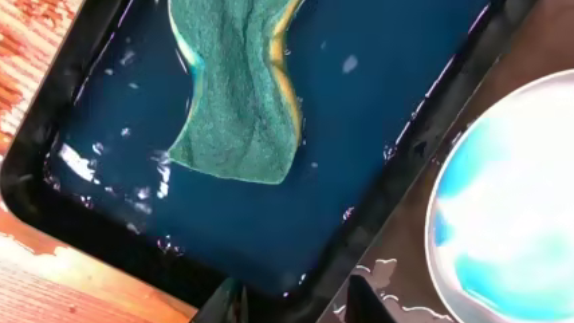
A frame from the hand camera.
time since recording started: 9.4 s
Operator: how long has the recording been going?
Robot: 9.4 seconds
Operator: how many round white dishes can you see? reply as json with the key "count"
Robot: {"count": 1}
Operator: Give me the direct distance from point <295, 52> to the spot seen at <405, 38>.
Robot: Around 6.4cm
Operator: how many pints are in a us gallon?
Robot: there are 8 us pints in a us gallon.
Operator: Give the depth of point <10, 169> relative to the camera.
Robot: Around 22.5cm
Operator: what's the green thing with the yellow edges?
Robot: a sponge
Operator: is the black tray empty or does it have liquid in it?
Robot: it has dark blue liquid in it.
